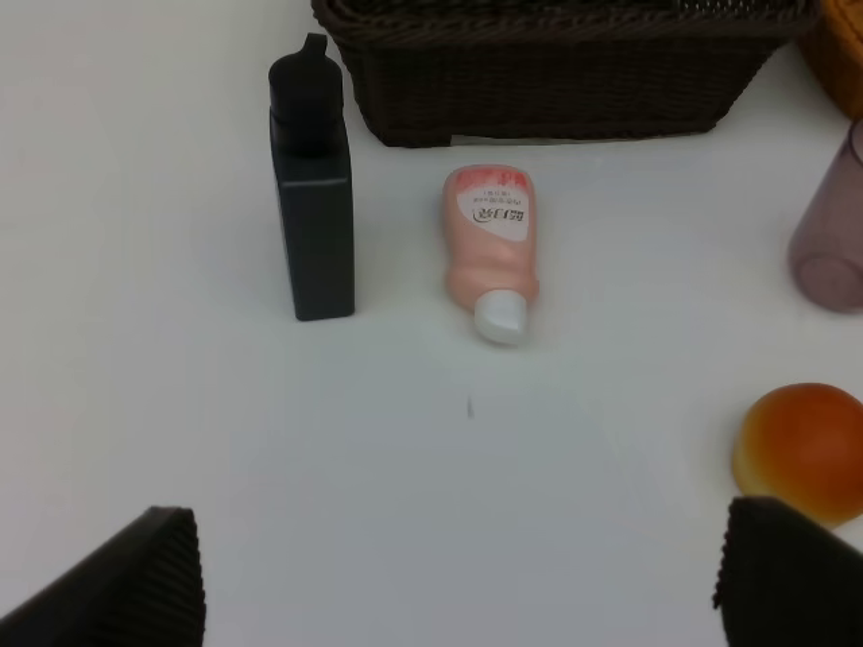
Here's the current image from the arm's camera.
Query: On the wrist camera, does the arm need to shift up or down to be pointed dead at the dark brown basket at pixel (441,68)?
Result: Up
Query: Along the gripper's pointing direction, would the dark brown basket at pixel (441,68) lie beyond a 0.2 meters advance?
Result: Yes
